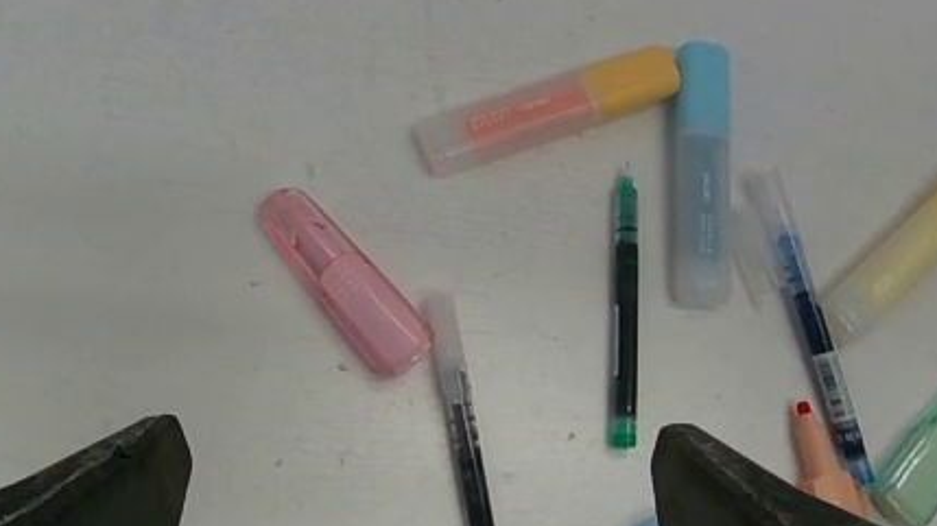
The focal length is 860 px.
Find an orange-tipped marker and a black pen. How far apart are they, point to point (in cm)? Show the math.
Orange-tipped marker: at (547, 110), depth ≈ 35.8 cm
Black pen: at (475, 476), depth ≈ 32.6 cm
Gap across the image ≈ 15.1 cm
Depth gap = 35.8 − 32.6 = 3.2 cm
Total distance = √(gap across the image² + depth gap²) = √(15.1² + 3.2²) = 15.4 cm
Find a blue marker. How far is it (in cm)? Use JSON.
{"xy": [700, 173], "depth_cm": 36.5}
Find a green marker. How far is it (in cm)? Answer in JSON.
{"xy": [935, 446], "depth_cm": 36.3}
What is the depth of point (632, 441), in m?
0.343
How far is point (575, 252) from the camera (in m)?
0.362
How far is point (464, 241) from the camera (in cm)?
35.3
